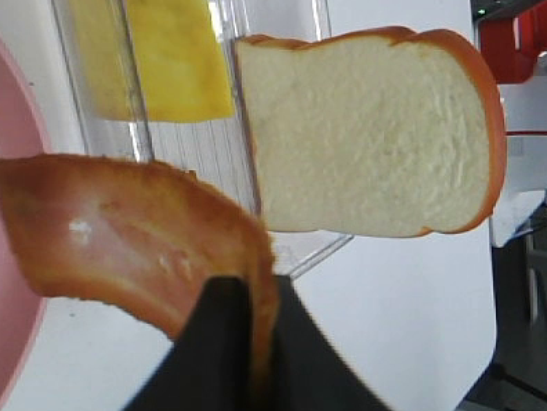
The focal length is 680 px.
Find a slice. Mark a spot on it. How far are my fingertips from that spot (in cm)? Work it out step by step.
Where the fingertips would meet: at (242, 324), depth ≈ 12.1 cm
Slice: at (376, 126), depth ≈ 32.5 cm
Forward = object depth - fingertip depth = 32.5 - 12.1 = 20.4 cm
Right of the fingertips ≈ 6.4 cm
Down from the fingertips ≈ -4.1 cm
Distance = sqrt(forward^2 + right^2 + down^2) = sqrt(20.4^2 + 6.4^2 + (-4.1)^2) = 21.8 cm
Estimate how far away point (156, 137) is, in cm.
33.1
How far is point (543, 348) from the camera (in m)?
3.042
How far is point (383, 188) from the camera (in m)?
0.332
